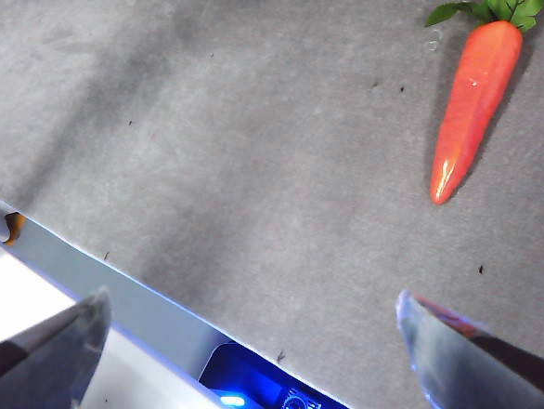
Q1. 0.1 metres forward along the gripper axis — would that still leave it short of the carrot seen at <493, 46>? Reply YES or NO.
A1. YES

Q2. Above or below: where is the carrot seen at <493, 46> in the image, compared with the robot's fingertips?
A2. above

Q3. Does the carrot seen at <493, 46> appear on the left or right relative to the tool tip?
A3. right

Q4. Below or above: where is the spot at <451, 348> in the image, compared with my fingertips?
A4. below

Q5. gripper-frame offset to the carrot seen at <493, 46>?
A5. right 0.171 metres; up 0.081 metres; forward 0.213 metres

